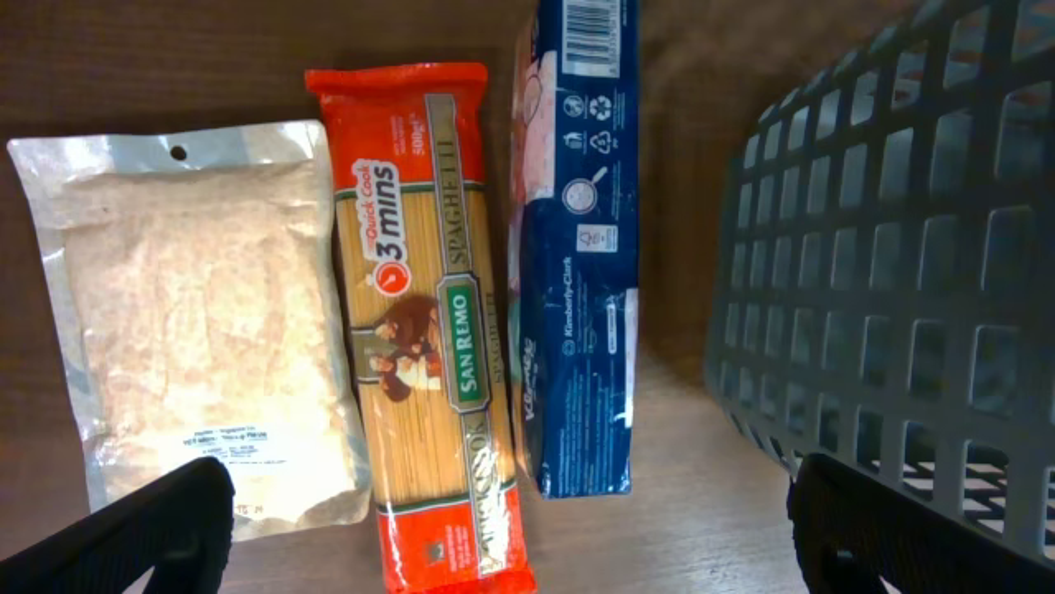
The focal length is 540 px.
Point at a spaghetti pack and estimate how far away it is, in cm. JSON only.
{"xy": [398, 109], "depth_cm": 29.6}
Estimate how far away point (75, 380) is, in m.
0.291
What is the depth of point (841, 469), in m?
0.087
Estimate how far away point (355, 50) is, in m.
0.319
